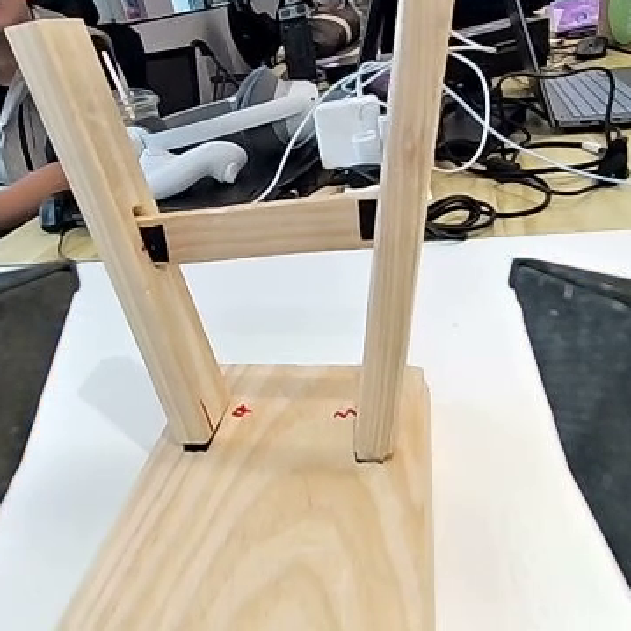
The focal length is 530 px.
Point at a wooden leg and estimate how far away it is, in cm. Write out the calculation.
Location: (53, 50)
Opposite edges: (42, 22), (211, 436)
Size in pixels = √((211 - 42)² + (436 - 22)²) = 447 px
Real size ≈ 20.9 cm
Distance from the camera = focal length · real size / size in pixels = 530 · 20.9 / 447 = 24.8 cm
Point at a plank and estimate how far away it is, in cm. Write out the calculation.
Location: (271, 533)
Opposite edges: (130, 498), (429, 498)
Size in pixels = 429 - 130 = 299 px
Real size ≈ 13.6 cm
Distance from the camera = focal length · real size / size in pixels = 530 · 13.6 / 299 = 24.1 cm
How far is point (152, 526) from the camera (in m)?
0.24
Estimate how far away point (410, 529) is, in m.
0.21
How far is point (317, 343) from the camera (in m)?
0.37
